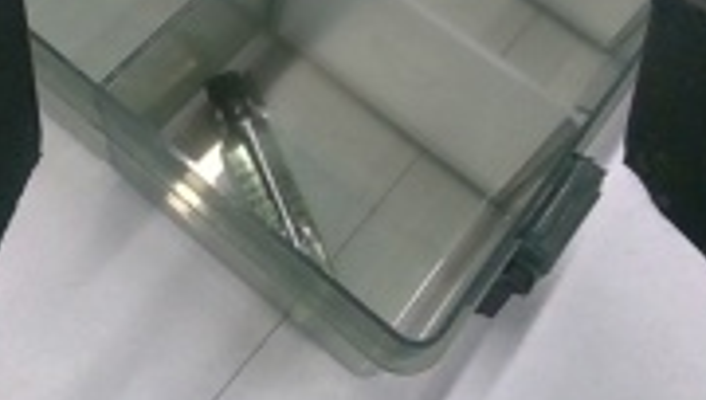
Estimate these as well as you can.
Operator: What's the range from the camera to the spot at pixel (460, 362) in mm?
Robot: 170
Operator: i need the depth for the screw
(in mm)
It may not be in the frame, in which case answer n/a.
Robot: 176
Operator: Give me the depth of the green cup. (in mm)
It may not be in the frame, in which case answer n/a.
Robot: n/a
Operator: At what distance from the camera does the spot at pixel (562, 241) appear in mm?
Robot: 150
